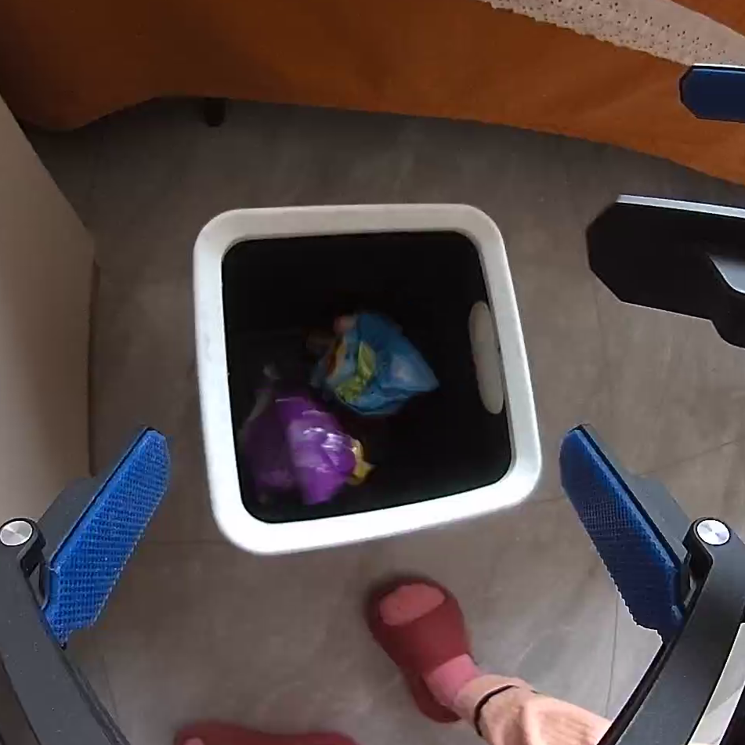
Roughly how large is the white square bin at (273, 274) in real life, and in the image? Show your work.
Actual size ≈ 20.6 cm
Opposite edges: (343, 206), (382, 537)
Size in the image = √((382 − 343)² + (537 − 206)²) = 333 px
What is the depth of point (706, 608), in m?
0.046
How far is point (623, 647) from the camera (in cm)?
55.2
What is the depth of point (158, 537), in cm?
48.4
